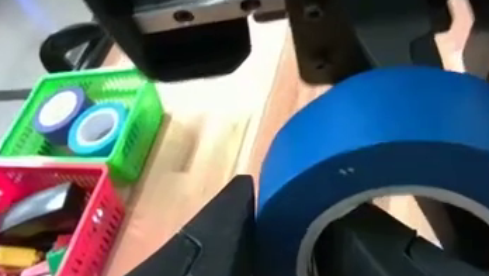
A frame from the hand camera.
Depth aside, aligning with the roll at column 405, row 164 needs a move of 1.8 cm right and 2.3 cm up.
